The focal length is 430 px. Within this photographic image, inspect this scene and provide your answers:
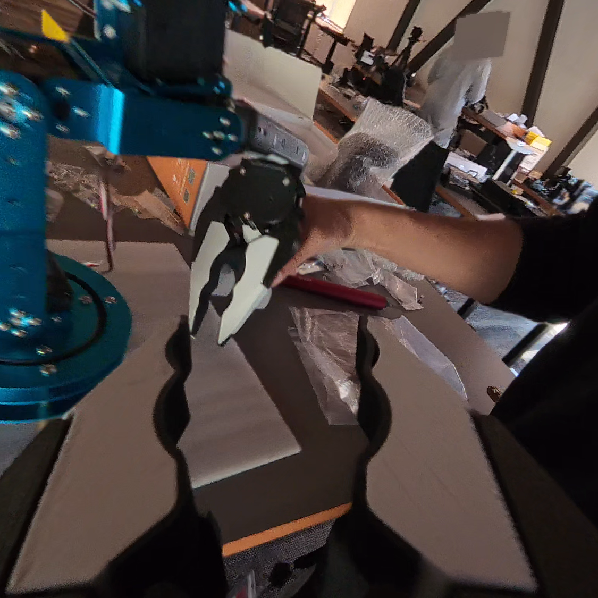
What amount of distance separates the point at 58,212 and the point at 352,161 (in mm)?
429

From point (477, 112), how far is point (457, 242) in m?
4.617

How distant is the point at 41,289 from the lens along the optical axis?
21.0 centimetres

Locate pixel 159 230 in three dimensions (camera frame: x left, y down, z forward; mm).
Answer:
(163, -75, 506)

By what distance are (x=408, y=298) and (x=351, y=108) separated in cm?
334.0

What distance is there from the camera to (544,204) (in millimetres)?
4060

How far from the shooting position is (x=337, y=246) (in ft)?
1.429

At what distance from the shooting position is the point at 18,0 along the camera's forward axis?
4.646 metres

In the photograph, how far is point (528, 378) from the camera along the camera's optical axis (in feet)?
1.084

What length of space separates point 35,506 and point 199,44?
0.201 meters

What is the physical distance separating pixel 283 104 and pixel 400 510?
92.6 cm

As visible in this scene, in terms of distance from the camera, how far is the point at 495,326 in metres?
3.460

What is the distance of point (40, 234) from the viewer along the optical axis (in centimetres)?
19.3

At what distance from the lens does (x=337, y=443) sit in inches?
14.21

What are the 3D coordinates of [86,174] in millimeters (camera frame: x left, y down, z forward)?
(258, -146, 533)

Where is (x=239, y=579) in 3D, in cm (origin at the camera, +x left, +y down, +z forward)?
(13.6, 64.2, 88.8)

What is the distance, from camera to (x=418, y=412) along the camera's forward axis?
9.1 centimetres
